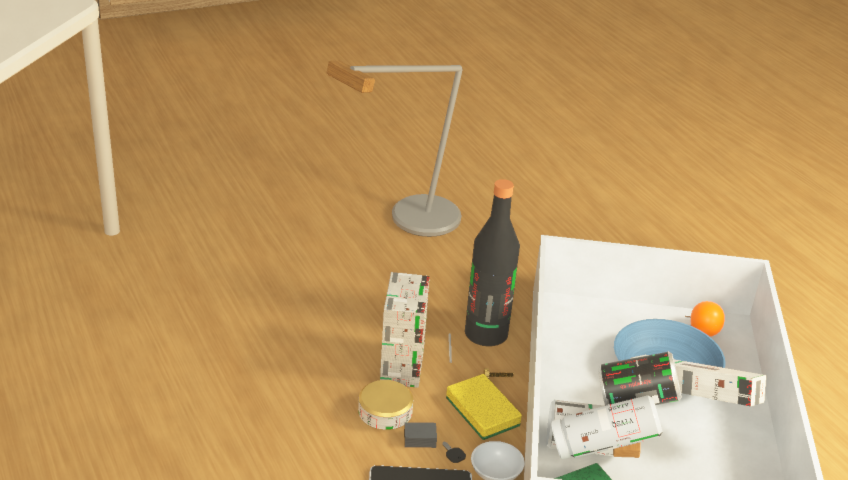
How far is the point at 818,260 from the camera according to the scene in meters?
2.23

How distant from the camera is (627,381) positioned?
5.458ft

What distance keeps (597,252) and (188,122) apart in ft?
3.32

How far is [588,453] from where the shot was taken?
5.361 feet

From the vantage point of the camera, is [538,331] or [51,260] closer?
[538,331]

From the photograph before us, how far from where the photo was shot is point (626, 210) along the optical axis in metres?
2.34

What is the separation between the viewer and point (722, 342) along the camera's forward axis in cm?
198.9

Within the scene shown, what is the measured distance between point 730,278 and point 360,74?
2.442 feet

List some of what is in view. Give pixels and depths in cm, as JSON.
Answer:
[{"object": "can", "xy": [385, 404], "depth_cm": 175.7}, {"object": "bowl", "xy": [497, 461], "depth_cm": 171.4}]

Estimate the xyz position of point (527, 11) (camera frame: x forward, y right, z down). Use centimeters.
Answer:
(317.3, 28.8, -63.6)

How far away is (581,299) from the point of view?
81.42 inches

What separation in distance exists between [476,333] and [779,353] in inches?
19.43

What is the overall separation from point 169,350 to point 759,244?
1.16m

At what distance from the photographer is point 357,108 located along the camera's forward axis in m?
2.63

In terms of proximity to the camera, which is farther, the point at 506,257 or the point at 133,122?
the point at 133,122

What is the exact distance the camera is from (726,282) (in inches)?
79.77

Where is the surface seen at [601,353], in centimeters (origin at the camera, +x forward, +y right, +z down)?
(194.4, 30.3, 19.3)

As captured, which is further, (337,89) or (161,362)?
(337,89)
